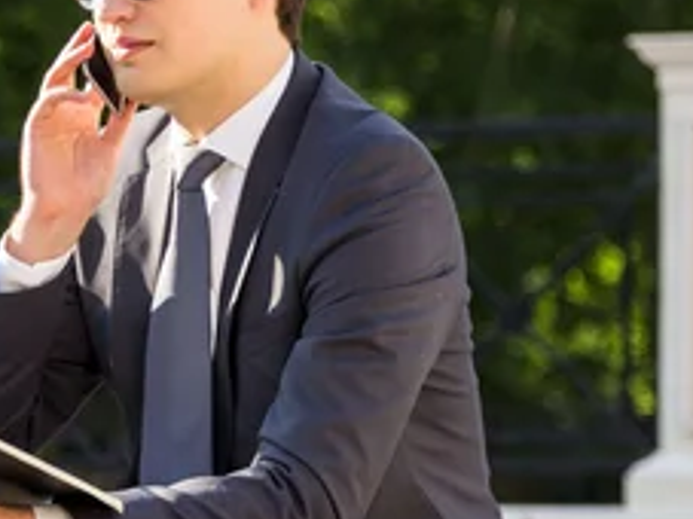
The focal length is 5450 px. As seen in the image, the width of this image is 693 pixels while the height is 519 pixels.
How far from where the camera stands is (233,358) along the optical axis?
6165 millimetres

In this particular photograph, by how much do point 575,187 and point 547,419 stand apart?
78.4 inches

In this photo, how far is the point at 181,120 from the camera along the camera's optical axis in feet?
20.9

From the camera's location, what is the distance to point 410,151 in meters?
6.12

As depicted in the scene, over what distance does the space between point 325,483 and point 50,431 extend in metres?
0.95

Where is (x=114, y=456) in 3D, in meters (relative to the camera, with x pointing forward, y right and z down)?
(20.20, -0.86, 0.73)

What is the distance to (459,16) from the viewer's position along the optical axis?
40.8 metres

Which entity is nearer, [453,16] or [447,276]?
[447,276]

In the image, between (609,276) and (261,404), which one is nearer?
(261,404)

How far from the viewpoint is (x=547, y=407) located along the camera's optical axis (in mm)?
36999

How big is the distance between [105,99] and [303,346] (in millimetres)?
821

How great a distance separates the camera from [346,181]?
6.07m

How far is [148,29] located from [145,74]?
6 cm

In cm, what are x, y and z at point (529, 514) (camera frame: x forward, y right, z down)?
(1569, 52, 73)

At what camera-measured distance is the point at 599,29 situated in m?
40.9

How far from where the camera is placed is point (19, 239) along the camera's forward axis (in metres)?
6.50

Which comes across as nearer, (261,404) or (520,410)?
(261,404)

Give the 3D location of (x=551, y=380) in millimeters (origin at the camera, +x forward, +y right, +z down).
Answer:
(37844, 1415, 834)

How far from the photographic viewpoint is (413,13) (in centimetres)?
4040

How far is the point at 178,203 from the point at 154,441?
0.99 feet

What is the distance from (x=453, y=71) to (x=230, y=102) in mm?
34083
